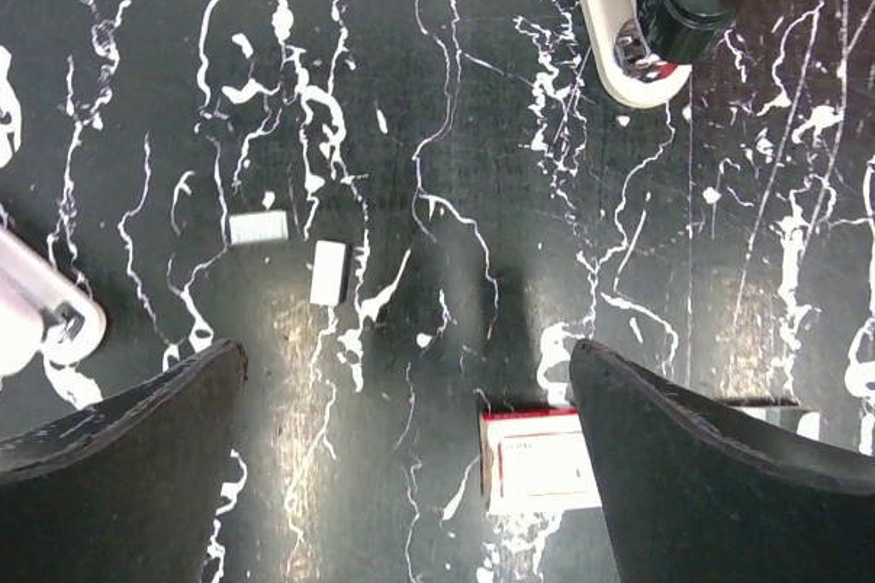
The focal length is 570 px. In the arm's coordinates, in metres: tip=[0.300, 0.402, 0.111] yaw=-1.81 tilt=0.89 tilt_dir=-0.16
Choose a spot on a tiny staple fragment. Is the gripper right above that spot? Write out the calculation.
Tiny staple fragment: at (254, 228)
Where the gripper would land: (432, 333)
Gap right in the image ≈ -0.077 m
Gap up in the image ≈ 0.046 m
Image right, in the arm's axes = (cos(yaw), sin(yaw)) = (cos(-1.81), sin(-1.81)) = (-0.237, -0.972)
Image up, in the arm's axes = (-sin(yaw), cos(yaw)) = (0.972, -0.237)
Move = gap right × image right + gap up × image up = -0.077 × (-0.237, -0.972) + 0.046 × (0.972, -0.237) = (0.063, 0.064) m
Target = tip + move = (0.300, 0.402) + (0.063, 0.064) = (0.363, 0.466) m
Length of the move = √(0.063² + 0.064²) = 0.090 m
Lined up (within 0.02 m)? 0.090 ≥ 0.02, so no
